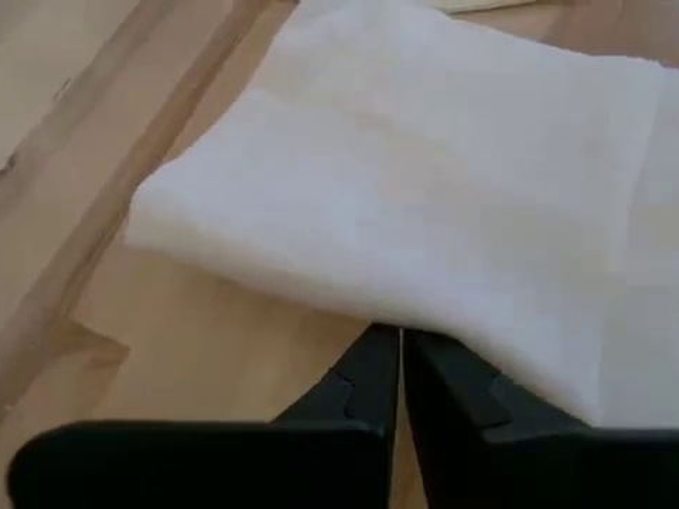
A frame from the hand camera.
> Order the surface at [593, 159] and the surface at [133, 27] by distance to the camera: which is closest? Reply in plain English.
The surface at [593, 159] and the surface at [133, 27] differ in depth, and the closer of them is the surface at [593, 159].
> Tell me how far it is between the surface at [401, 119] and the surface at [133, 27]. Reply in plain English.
The surface at [401, 119] and the surface at [133, 27] are 13.6 centimeters apart.
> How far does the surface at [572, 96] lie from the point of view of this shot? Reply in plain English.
In camera coordinates, the surface at [572, 96] has a depth of 14.4 centimeters.
